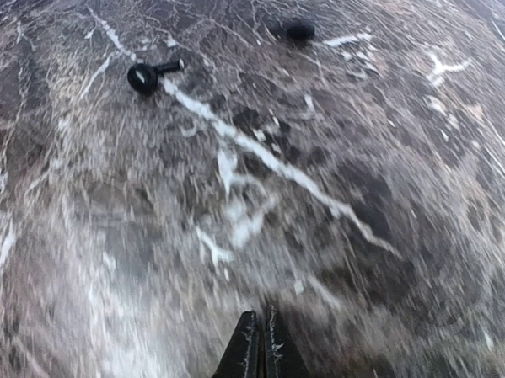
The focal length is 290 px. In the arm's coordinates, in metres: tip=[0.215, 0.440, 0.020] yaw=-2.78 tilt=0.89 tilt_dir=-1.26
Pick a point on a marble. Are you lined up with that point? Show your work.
Marble: pixel (344, 180)
Where the gripper would land if lowered straight down: (259, 321)
Error right in the image: about 0.038 m
Error up in the image: about 0.059 m
Image right, in the arm's axes = (cos(yaw), sin(yaw)) = (cos(-2.78), sin(-2.78)) = (-0.935, -0.354)
Image up, in the arm's axes = (-sin(yaw), cos(yaw)) = (0.354, -0.935)
Move = error right * image right + error up * image up = 0.038 * (-0.935, -0.354) + 0.059 * (0.354, -0.935) = (-0.015, -0.069) m
Goal = tip + move = (0.215, 0.440) + (-0.015, -0.069) = (0.200, 0.371) m
Length of the move = sqrt((-0.015)^2 + (-0.069)^2) = 0.071 m
Lined up (within 0.02 m)? 0.071 >= 0.02, so no
